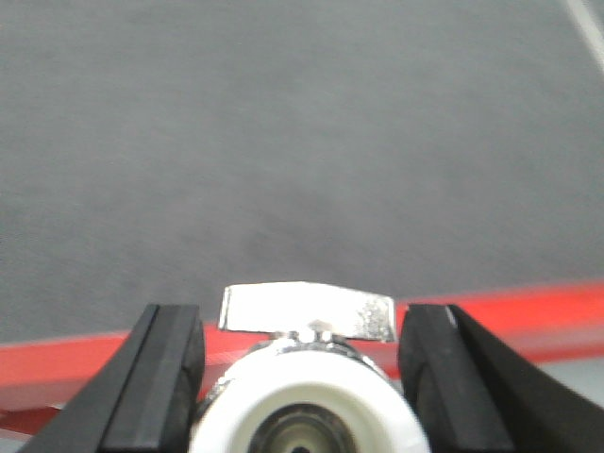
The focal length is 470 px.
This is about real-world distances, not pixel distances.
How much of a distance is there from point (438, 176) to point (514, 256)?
0.394ft

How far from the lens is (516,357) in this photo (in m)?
0.09

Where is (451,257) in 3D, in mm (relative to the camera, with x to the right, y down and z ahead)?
(143, 44, 446)

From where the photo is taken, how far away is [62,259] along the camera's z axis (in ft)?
1.40

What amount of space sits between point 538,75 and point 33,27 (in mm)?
642

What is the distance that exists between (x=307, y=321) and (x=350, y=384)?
0.03 metres

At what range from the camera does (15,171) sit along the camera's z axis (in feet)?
1.60

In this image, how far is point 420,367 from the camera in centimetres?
9.3

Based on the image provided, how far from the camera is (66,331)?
386 mm

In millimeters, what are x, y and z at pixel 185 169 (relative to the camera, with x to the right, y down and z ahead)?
(-121, -44, 488)

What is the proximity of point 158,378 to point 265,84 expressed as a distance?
0.52 m

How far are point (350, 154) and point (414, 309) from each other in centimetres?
41.3

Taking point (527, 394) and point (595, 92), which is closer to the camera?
point (527, 394)

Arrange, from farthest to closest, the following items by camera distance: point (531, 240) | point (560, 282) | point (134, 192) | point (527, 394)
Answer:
point (134, 192), point (531, 240), point (560, 282), point (527, 394)

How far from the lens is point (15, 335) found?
385mm

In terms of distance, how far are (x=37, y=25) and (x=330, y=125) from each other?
42.8 cm

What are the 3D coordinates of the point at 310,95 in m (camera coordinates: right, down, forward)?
(0.011, -0.138, 0.557)

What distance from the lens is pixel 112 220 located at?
1.474 feet

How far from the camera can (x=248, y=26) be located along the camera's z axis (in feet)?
2.08

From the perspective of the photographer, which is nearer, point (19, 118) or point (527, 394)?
point (527, 394)

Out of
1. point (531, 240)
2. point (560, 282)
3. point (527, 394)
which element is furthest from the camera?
point (531, 240)

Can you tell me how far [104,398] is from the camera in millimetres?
77

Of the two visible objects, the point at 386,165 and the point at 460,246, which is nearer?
the point at 460,246
